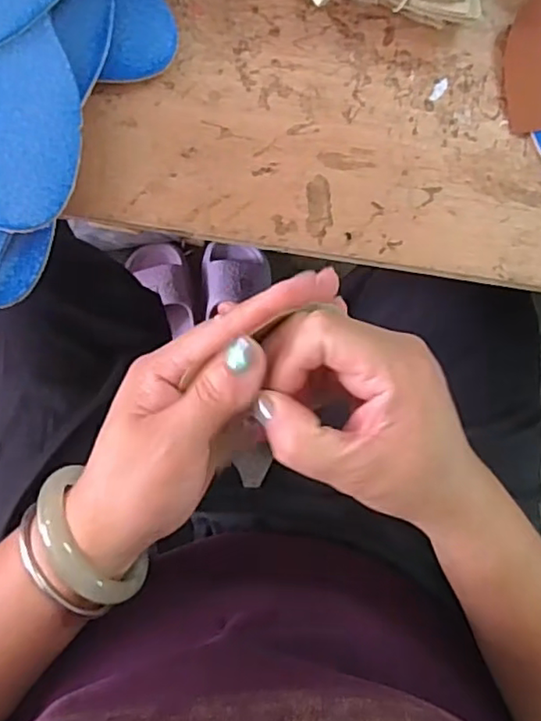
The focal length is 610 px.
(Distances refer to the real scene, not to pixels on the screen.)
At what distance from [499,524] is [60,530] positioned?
20.3 cm

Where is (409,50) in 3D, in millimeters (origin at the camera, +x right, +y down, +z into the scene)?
(92, -206, 386)

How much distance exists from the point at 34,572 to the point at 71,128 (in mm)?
229

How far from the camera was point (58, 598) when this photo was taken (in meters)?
0.291

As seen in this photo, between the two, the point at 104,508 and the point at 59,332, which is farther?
the point at 59,332

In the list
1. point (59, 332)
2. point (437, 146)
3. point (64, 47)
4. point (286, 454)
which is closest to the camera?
point (286, 454)

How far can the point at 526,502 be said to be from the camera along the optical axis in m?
0.520

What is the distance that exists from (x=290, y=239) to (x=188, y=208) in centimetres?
6.5

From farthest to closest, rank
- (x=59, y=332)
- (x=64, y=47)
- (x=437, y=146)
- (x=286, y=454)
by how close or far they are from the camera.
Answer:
(x=59, y=332)
(x=437, y=146)
(x=64, y=47)
(x=286, y=454)

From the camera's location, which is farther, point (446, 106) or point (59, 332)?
point (59, 332)

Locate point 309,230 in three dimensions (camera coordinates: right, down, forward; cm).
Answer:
(2.4, -8.1, 36.9)

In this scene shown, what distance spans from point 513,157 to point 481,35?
0.288ft

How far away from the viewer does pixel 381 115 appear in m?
0.380

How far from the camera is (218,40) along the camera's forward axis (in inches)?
14.72

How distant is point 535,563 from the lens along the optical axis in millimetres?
300

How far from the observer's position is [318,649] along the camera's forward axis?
305 mm

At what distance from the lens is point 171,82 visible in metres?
0.368

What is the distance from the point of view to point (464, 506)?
274 millimetres

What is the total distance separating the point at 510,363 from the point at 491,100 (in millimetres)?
241

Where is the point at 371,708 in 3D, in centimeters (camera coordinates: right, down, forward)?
(3.6, 12.3, 22.4)

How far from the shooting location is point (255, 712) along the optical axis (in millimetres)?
222

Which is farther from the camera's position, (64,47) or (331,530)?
(331,530)

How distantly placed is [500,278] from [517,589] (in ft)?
0.598
